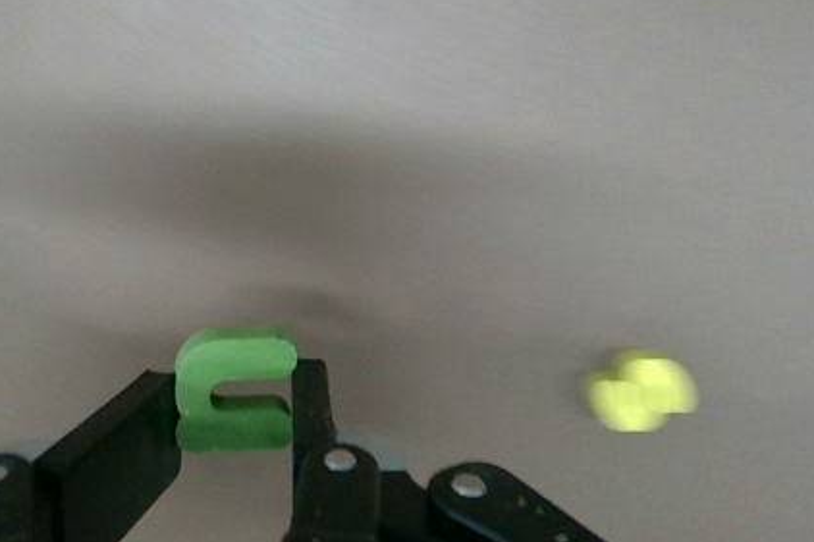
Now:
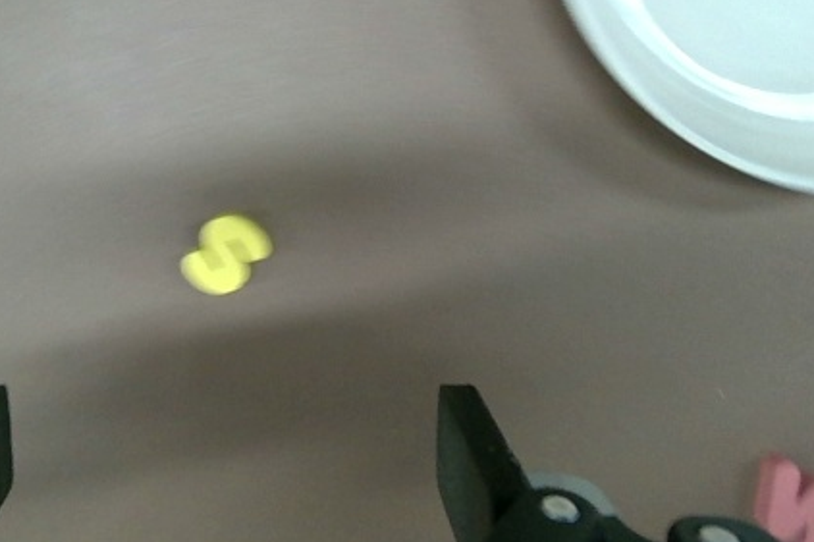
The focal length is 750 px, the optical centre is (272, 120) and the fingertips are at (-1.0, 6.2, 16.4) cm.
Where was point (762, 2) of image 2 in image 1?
out of view
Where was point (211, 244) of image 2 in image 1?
[634, 380]
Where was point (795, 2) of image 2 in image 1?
out of view
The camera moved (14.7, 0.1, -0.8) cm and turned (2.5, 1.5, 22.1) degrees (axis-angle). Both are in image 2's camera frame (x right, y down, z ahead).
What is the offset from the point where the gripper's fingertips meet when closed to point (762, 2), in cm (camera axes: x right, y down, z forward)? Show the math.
Match in image 1: out of view, so can't triangulate
Depth ≈ 23.8 cm
Right of the camera ≈ 15.8 cm
Down from the camera ≈ -3.8 cm
Offset = (right, down, depth) - fingertips = (15.8, -3.8, 23.8) - (-1.0, 6.2, 16.4) = (16.8, -10.0, 7.4) cm
Between the fingers? no
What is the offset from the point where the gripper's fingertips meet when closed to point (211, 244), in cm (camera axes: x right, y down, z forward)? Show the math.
Match in image 1: (634, 380)
Lens distortion: small
Without the rotation = (634, 380) rotated by (-2.5, -1.5, -22.1) degrees = (691, 260)
Disparity in x = 691 - 211 = 480 px
Pixels from centre = 691 - 272 = 419 px
Depth = (focal length * move right - pixels from centre * move ahead) / disparity = (750 * 14.7 - 419 * (-0.8)) / 480 = (11025 - (-335.2)) / 480 = 11360.2 / 480 = 23.7 cm
Right of the camera = (x - centre x) * depth / focal length = (211 - 272) * 23.7 / 750 = -1.9 cm
Down from the camera = (y - centre y) * depth / focal length = (244 - 120) * 23.7 / 750 = 3.9 cm
Offset = (right, down, depth) - fingertips = (-1.9, 3.9, 23.7) - (-1.0, 6.2, 16.4) = (-0.9, -2.3, 7.3) cm
Between the fingers? no
